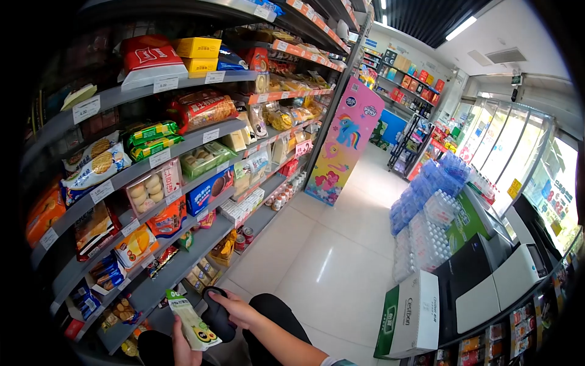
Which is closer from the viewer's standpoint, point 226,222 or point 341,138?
point 226,222

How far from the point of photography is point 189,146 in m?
0.353

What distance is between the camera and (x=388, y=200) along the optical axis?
2332 millimetres

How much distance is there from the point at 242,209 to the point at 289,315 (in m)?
0.544

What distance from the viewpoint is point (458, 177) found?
1.253 metres

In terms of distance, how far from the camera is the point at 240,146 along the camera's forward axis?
0.620m

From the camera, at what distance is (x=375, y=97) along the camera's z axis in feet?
3.916

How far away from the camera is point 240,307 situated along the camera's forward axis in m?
0.334

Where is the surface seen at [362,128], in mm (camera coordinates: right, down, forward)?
(423, -419, 1325)

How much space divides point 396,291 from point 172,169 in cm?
142.6

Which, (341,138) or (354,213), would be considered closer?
(341,138)

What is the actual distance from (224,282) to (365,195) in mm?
1967

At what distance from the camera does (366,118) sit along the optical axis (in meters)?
1.292

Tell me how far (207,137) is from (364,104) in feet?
3.863

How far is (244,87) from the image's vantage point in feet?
1.626

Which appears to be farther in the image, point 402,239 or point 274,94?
point 402,239

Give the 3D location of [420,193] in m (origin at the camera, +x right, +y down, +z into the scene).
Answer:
(1.088, 0.091, 1.545)

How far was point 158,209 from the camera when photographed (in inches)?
13.70

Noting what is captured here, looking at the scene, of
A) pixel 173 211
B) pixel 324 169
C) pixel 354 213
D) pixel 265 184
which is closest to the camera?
pixel 173 211

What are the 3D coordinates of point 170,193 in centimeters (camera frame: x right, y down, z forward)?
(-32.6, 2.4, 36.4)

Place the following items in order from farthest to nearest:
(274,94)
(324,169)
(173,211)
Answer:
(324,169), (274,94), (173,211)

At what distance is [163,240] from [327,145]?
4.277 ft

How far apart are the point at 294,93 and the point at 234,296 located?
738mm
